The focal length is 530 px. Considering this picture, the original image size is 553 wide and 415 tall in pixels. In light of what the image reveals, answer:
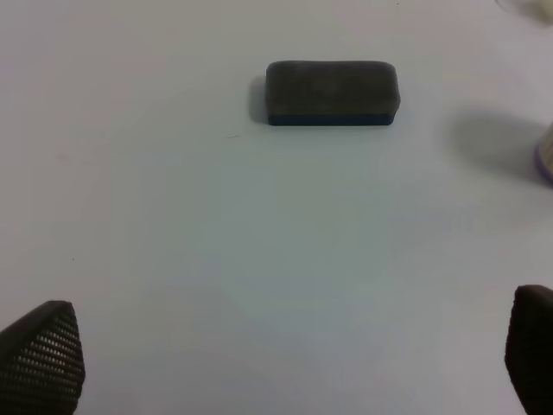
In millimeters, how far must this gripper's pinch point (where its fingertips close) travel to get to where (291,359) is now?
239

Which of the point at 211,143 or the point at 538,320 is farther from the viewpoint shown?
the point at 211,143

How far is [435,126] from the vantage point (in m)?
0.45

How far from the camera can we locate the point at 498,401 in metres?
0.34

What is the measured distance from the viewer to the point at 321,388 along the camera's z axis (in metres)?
0.34

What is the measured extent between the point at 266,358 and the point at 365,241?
0.11 m

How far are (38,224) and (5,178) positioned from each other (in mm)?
53

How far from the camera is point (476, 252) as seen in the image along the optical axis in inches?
15.26

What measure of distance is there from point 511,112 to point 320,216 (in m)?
0.20

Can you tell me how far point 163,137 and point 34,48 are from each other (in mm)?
162

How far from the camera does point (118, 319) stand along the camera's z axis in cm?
36.2

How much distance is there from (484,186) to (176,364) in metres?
0.27

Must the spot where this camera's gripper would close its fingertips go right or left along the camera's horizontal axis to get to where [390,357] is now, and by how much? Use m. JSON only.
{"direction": "right", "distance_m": 0.070}

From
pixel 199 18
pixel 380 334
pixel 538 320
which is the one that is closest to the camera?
pixel 538 320

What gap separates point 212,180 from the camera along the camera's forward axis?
418 mm

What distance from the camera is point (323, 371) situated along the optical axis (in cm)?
34.4

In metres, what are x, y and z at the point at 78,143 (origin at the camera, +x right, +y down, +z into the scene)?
(-0.165, -0.054, 0.435)

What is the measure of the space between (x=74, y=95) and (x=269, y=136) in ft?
0.57

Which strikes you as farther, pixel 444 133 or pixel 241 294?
pixel 444 133

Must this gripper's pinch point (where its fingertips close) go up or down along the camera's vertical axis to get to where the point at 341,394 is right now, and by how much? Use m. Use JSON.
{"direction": "down", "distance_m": 0.090}

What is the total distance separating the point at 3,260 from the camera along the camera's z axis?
1.257 feet

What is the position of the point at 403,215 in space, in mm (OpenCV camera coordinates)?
(95, 5, 403)

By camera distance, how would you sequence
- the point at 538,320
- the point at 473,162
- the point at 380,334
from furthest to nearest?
the point at 473,162 > the point at 380,334 > the point at 538,320

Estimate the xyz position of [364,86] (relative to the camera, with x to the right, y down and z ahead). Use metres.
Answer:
(0.071, -0.103, 0.443)

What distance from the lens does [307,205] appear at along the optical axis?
16.04 inches

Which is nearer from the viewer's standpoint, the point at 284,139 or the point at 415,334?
the point at 415,334

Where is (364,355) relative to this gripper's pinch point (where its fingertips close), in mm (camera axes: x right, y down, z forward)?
(52, 69, 229)
